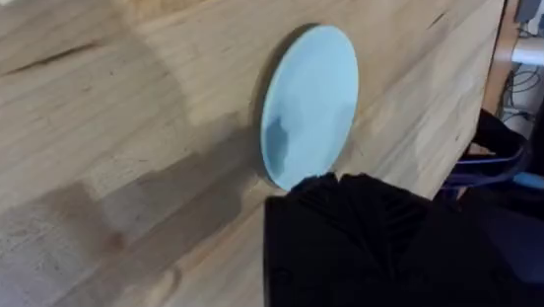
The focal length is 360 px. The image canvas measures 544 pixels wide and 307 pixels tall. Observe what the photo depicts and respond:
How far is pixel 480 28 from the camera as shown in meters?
0.577

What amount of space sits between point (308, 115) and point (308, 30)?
5.8 centimetres

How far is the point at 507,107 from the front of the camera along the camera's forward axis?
86.70 inches

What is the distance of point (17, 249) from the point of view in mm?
129

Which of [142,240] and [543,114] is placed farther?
[543,114]

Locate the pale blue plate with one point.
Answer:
(310,103)

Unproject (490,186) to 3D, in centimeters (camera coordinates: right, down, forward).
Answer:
(127.9, 19.1, 216.5)

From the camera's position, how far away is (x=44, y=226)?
134 mm

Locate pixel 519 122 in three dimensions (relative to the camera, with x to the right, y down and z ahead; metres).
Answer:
(1.446, -0.178, 2.165)

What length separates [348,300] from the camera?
0.380 ft

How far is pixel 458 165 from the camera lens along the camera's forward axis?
4.432 ft

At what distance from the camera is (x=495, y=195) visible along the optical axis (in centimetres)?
218.4

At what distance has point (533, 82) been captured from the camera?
2.060 m

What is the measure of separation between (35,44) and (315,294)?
0.125 metres

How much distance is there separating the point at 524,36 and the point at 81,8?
2350 mm

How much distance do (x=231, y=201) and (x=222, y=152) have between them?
0.035 metres

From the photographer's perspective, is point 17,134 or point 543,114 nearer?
point 17,134
